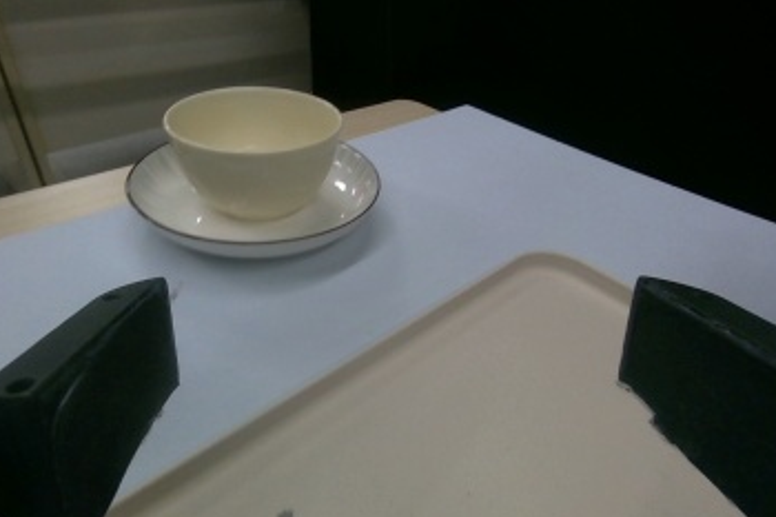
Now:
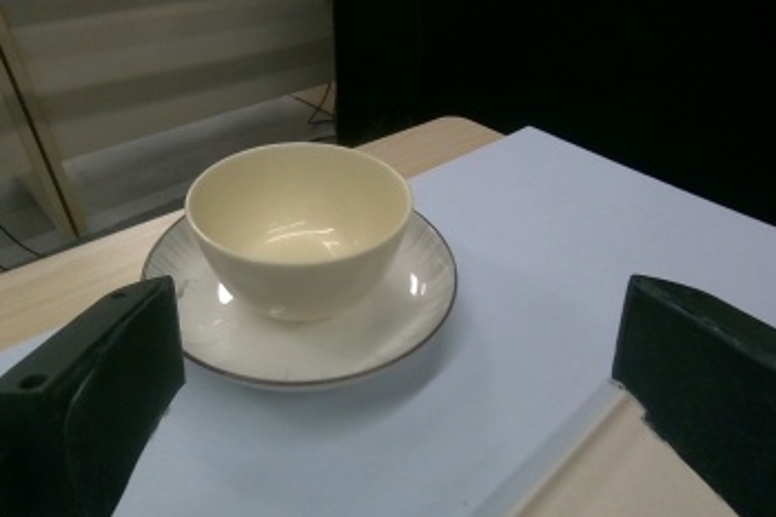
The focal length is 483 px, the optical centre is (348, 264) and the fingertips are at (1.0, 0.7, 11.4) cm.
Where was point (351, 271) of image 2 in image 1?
[291, 166]
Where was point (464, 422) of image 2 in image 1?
[379, 287]
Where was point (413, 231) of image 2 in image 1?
[349, 161]
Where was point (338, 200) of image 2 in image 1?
[285, 128]
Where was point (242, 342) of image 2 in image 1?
[207, 231]
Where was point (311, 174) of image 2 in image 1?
[267, 110]
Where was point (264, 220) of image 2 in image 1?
[226, 143]
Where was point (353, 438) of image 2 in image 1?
[291, 293]
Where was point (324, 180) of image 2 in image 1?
[277, 116]
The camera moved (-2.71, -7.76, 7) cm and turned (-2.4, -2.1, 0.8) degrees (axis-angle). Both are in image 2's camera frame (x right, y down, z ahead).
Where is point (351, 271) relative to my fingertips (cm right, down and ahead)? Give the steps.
Same point in image 1: (291, 166)
Lens distortion: small
Corrected for the turn = (291, 166) rotated by (2.4, 2.1, -0.8) degrees = (307, 146)
Shift in y = 146 − 271 = -125 px
Pixels from centre = 146 − 264 = -118 px
Depth = (focal length × move down − pixels from centre × move ahead) ÷ shift = (483 × (-7.76) − (-118) × 7) ÷ (-125) = (-3748.08 − (-826)) ÷ (-125) = -2922.08 ÷ (-125) = 23.4 cm
Right of the camera = (x − centre x) × depth ÷ focal length = (351 − 348) × 23.4 ÷ 483 = 0.1 cm
Down from the camera = (y − centre y) × depth ÷ focal length = (271 − 264) × 23.4 ÷ 483 = 0.3 cm
Offset = (right, down, depth) − fingertips = (0.1, 0.3, 23.4) − (1.0, 0.7, 11.4) = (-0.9, -0.4, 12.0) cm
Between the fingers? no
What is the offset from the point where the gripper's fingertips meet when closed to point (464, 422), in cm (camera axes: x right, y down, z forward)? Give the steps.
Same point in image 1: (379, 287)
Lens distortion: small
Corrected for the turn = (379, 287) rotated by (2.4, 2.1, -0.8) degrees = (397, 266)
Shift in y = 266 − 422 = -156 px
Pixels from centre = 266 − 264 = 2 px
Depth = (focal length × move down − pixels from centre × move ahead) ÷ shift = (483 × (-7.76) − 2 × 7) ÷ (-156) = (-3748.08 − 14) ÷ (-156) = -3762.08 ÷ (-156) = 24.1 cm
Right of the camera = (x − centre x) × depth ÷ focal length = (464 − 348) × 24.1 ÷ 483 = 5.8 cm
Down from the camera = (y − centre y) × depth ÷ focal length = (422 − 264) × 24.1 ÷ 483 = 7.9 cm
Offset = (right, down, depth) − fingertips = (5.8, 7.9, 24.1) − (1.0, 0.7, 11.4) = (4.8, 7.2, 12.7) cm
Between the fingers? no
